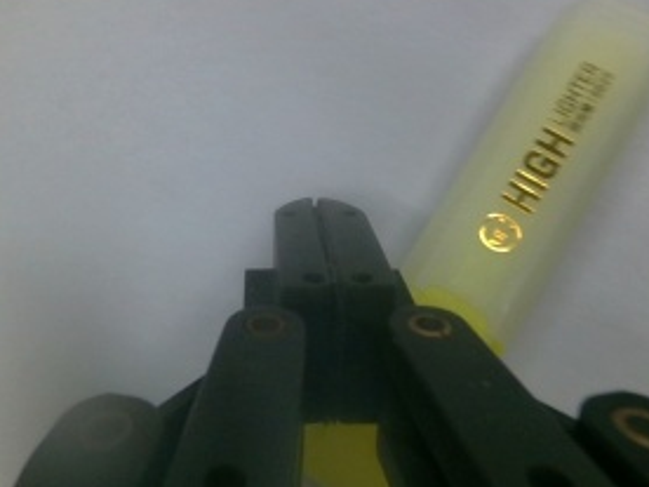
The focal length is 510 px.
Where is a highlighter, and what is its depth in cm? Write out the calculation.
Location: (483, 255)
Opposite edges: (488, 131), (589, 191)
Apparent size = √((589 - 488)² + (191 - 131)²) = 117 px
Actual size ≈ 2.5 cm
Depth = focal length · actual size / apparent size = 510 · 2.5 / 117 = 10.9 cm
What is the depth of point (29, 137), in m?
0.128
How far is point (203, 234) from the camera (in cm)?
11.8
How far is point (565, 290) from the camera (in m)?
0.108
